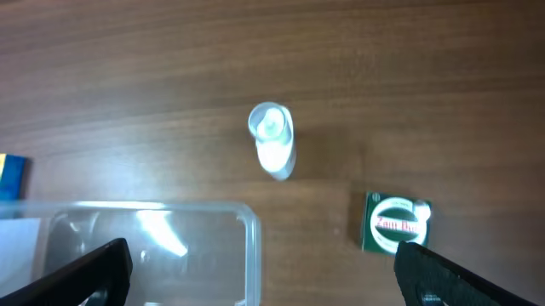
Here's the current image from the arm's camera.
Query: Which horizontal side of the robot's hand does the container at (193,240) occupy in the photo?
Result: left
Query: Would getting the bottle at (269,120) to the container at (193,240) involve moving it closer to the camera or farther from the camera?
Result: farther
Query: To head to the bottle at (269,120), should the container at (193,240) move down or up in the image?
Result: up
